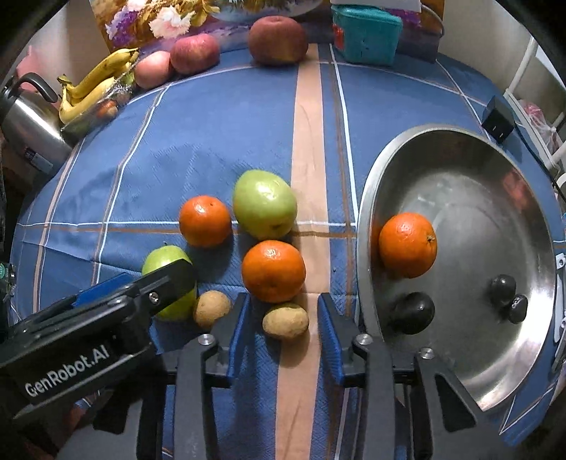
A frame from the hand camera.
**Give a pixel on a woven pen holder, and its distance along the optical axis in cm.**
I don't see any woven pen holder in this image.

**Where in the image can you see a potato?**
(286, 321)

